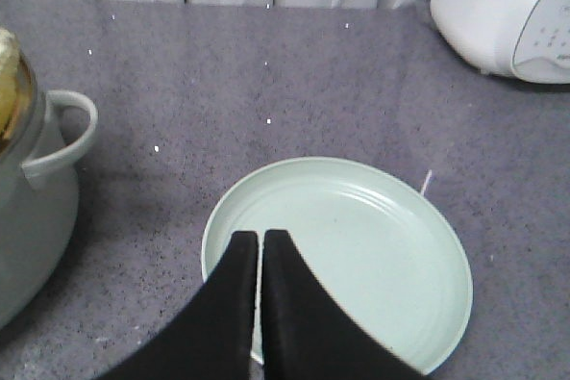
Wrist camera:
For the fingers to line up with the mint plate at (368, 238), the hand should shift 9.0 centimetres to the right.
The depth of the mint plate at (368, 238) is 39.3 centimetres.
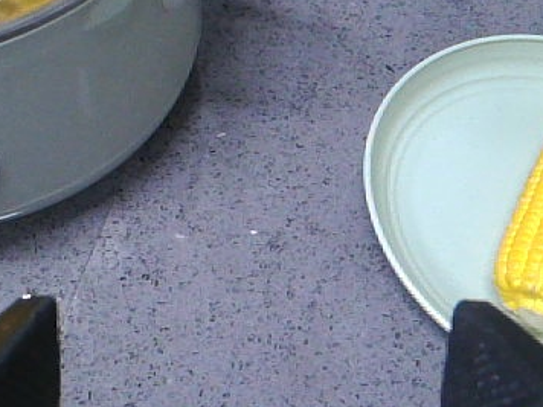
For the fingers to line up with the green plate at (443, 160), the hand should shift 9.8 centimetres to the right.
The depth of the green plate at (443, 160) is 39.3 centimetres.
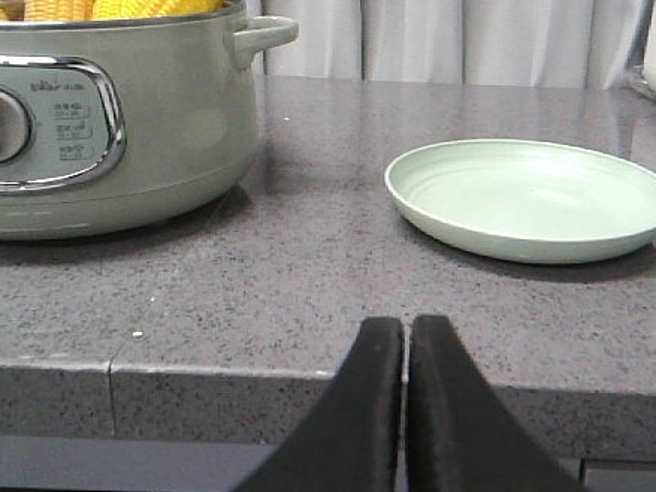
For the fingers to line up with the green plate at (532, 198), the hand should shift 9.3 centimetres to the right.
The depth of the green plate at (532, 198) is 53.2 centimetres.
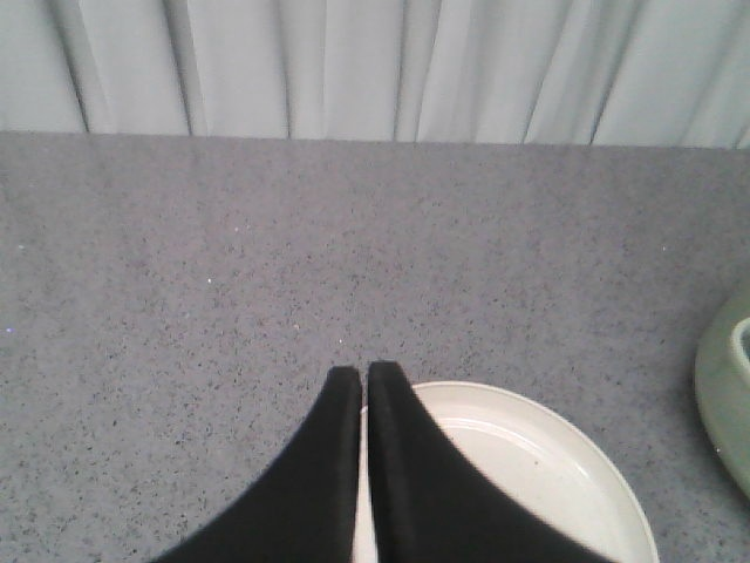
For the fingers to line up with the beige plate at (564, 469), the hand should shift 13.1 centimetres to the right.
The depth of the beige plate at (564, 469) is 37.0 centimetres.
